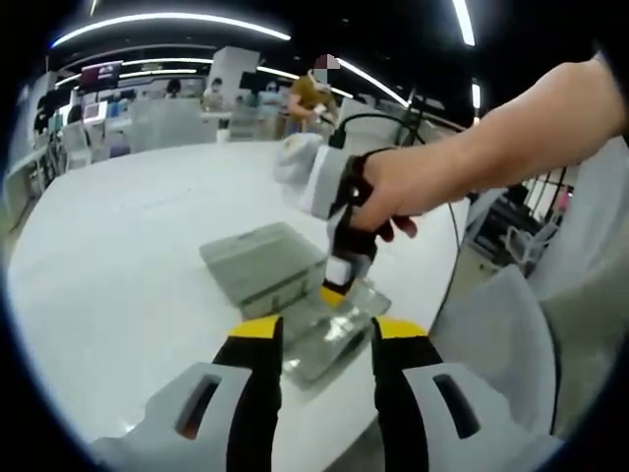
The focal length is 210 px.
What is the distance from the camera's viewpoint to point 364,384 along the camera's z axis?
0.636 feet

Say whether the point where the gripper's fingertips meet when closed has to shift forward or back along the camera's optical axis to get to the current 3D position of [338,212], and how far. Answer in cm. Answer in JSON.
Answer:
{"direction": "forward", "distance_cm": 5.9}

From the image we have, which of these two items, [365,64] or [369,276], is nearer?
[369,276]

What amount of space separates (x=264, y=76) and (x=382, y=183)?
14.602ft

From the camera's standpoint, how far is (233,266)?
0.272 m

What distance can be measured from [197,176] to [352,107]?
0.969 meters

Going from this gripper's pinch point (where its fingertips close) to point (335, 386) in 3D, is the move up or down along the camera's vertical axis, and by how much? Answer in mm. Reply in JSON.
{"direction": "down", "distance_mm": 129}

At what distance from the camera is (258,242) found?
1.099 feet

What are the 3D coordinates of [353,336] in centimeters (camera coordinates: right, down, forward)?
(3.9, 14.5, 25.2)

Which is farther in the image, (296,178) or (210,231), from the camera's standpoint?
(210,231)

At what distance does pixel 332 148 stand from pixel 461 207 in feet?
3.951

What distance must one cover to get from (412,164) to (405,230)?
8.4cm

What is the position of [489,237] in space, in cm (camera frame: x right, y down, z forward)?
(244.2, 13.1, 235.9)

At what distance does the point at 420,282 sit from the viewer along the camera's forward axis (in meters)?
0.384

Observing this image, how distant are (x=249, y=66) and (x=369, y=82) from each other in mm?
2665

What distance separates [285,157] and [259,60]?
4739 mm

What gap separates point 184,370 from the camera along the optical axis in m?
0.150

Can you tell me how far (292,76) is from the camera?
3.756 m

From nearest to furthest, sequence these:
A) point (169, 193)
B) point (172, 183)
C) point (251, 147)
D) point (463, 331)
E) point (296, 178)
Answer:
point (296, 178) < point (463, 331) < point (169, 193) < point (172, 183) < point (251, 147)

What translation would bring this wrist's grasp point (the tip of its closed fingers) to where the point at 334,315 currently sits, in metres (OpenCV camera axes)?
(0.018, 0.071, 0.153)

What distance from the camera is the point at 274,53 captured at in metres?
3.233

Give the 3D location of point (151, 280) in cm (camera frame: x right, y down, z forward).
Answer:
(-25.8, 7.8, 22.7)

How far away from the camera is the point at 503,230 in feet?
6.873

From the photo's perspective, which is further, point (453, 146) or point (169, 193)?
point (169, 193)

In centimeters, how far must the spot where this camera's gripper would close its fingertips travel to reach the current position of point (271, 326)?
4.0

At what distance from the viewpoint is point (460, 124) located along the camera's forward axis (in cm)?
369.4

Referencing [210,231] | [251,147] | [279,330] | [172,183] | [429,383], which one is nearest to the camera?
[429,383]
